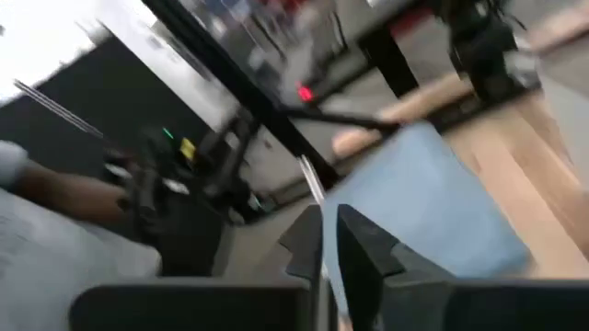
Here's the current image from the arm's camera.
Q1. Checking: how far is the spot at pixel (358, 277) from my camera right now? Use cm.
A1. 8.0

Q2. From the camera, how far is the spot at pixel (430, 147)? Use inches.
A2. 19.9

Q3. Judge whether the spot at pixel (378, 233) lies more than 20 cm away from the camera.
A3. No.

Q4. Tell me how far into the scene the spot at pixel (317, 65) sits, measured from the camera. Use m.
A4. 0.967

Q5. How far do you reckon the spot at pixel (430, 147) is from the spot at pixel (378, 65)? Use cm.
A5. 43.3

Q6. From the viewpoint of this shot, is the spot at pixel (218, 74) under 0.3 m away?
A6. No.

